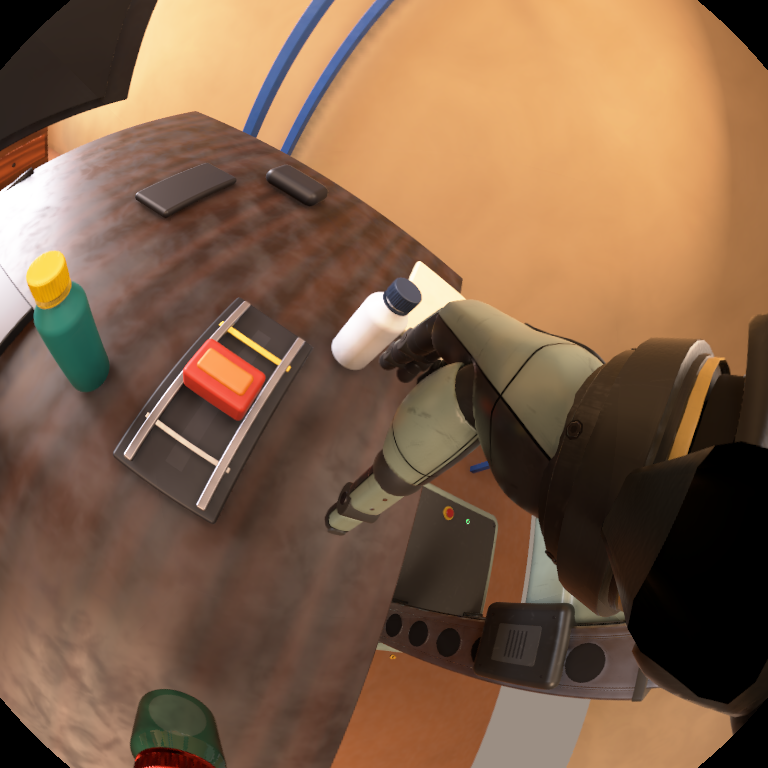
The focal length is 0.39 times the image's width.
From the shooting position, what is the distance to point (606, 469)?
36 millimetres

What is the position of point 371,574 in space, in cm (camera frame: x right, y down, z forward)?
(-1.1, 16.4, 22.1)

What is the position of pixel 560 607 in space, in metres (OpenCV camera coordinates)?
(0.266, 0.337, 0.305)

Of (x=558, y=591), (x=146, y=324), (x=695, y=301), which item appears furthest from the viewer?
(x=695, y=301)

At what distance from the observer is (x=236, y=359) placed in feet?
0.63

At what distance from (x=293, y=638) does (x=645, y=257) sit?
119.4 centimetres

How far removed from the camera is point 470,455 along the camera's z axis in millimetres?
1485

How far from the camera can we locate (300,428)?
248mm

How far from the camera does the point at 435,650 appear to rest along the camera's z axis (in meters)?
0.43

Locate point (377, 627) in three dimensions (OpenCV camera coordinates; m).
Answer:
(-0.006, 0.211, 0.198)

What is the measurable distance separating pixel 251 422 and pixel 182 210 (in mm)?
287

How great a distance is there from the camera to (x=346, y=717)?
13.7cm

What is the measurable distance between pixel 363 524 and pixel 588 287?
1.01 meters

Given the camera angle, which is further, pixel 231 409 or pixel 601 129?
pixel 601 129

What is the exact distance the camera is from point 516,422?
6.3cm

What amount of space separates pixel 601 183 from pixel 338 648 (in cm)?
108.9

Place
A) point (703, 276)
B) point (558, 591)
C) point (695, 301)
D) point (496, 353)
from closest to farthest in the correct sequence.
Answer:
point (496, 353) → point (558, 591) → point (703, 276) → point (695, 301)

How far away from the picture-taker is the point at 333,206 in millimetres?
429

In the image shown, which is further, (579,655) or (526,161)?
(526,161)

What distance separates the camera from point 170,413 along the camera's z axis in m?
0.18

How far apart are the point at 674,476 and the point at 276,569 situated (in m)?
0.24

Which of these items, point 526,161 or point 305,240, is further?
point 526,161

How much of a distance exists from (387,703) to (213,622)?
119.3 centimetres
